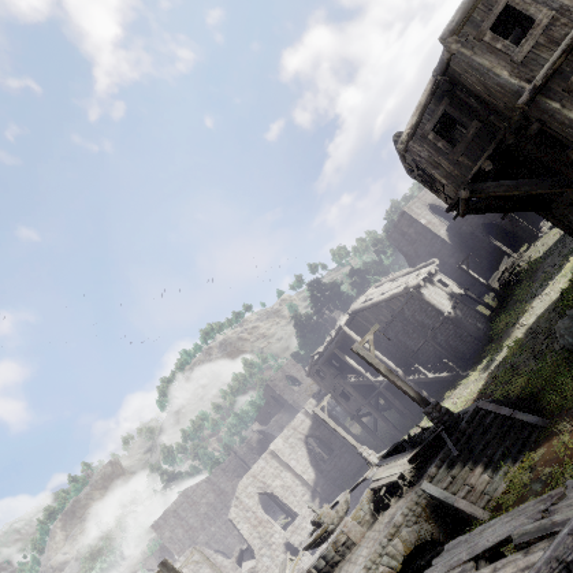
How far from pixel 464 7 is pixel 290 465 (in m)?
34.5

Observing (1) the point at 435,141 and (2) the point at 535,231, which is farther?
(2) the point at 535,231

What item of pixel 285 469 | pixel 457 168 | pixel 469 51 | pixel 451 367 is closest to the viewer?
pixel 469 51

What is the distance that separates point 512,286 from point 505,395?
17.7m

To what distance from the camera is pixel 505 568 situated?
14.3ft

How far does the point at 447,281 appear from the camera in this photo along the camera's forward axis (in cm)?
3514

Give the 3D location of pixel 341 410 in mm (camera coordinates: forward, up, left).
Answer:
(59760, -17866, -7766)

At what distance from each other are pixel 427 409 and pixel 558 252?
2082 cm

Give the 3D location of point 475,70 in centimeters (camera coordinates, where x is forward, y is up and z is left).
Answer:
(1303, 576, -518)

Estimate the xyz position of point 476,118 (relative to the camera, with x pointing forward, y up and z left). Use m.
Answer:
(15.01, 5.21, -6.10)

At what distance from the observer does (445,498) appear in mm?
12798

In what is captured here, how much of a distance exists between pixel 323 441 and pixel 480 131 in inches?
1242

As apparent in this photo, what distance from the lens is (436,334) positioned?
32033 mm

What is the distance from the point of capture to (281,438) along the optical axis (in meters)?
39.2

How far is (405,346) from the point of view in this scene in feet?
111

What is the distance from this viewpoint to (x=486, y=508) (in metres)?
12.0

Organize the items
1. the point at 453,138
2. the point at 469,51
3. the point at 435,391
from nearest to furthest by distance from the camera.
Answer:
the point at 469,51 < the point at 453,138 < the point at 435,391

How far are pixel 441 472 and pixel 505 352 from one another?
14.0m

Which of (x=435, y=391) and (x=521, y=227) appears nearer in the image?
(x=435, y=391)

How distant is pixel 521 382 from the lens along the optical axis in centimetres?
1796

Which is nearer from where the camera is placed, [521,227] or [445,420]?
[445,420]

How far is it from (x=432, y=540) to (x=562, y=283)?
17.5 m

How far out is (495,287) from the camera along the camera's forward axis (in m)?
36.4
